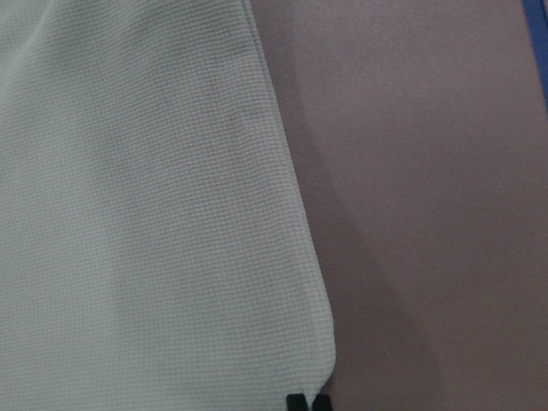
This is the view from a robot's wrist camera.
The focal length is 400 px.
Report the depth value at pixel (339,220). It's about 17.9 cm away.
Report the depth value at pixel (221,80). It's about 18.4 cm away.
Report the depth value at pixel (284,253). It's about 17.3 cm away.
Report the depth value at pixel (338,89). It's about 18.0 cm away.
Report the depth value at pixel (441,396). It's about 17.1 cm away.
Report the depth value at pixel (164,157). It's about 18.7 cm away.
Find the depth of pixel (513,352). Estimated at 16.7 cm.
